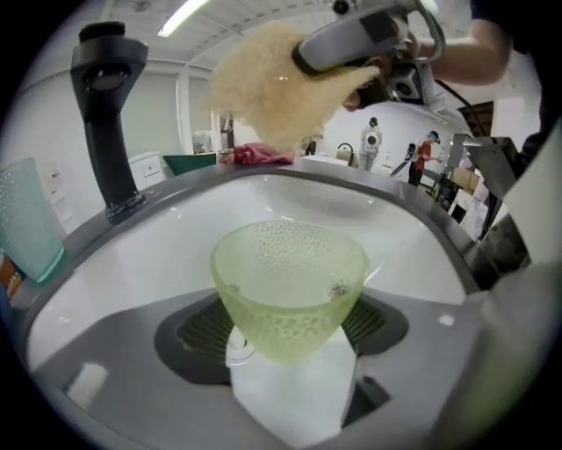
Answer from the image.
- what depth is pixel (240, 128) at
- Approximately 361.6 cm.
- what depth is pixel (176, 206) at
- Approximately 13.2 cm.
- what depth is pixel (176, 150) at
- Approximately 235.8 cm.
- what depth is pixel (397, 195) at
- Approximately 17.2 cm.
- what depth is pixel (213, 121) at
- Approximately 284.7 cm.
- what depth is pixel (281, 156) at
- Approximately 27.3 cm.
